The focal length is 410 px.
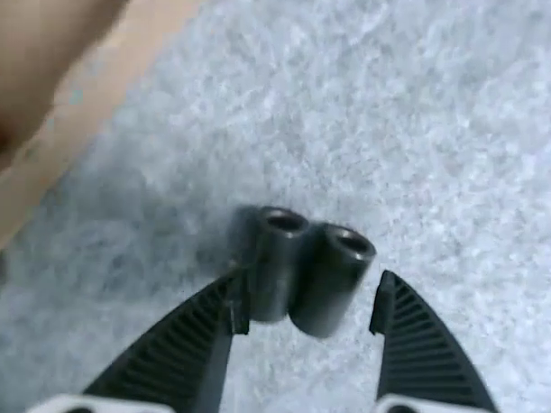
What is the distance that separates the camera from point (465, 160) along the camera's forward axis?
0.13 m

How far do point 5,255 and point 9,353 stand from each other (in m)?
0.05

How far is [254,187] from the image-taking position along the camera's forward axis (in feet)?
0.46

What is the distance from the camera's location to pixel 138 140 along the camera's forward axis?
0.447ft

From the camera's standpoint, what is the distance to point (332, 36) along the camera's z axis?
0.12 meters

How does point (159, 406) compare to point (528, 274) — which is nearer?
point (159, 406)

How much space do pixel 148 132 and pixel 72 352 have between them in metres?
0.10

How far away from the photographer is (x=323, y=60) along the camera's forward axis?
0.12 metres

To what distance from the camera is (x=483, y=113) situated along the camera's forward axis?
0.12m

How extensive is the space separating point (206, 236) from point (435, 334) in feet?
0.27

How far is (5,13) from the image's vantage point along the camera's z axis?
124mm

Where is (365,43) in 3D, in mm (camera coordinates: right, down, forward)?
(27, -48, 120)

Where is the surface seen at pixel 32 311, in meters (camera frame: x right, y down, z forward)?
(-0.098, 0.042, 0.166)

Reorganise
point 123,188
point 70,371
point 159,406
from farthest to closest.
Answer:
1. point 70,371
2. point 123,188
3. point 159,406

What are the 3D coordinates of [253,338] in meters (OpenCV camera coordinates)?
(-0.009, 0.053, 0.163)

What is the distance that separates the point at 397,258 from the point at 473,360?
0.186 ft

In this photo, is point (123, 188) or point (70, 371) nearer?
point (123, 188)

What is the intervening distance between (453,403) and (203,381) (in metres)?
0.05

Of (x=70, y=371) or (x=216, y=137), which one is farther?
(x=70, y=371)

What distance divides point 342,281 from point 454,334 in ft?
0.20

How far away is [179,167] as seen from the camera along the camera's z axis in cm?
13.9

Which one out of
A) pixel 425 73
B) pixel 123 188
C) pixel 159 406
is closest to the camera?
pixel 159 406

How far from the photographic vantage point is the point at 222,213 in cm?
14.4
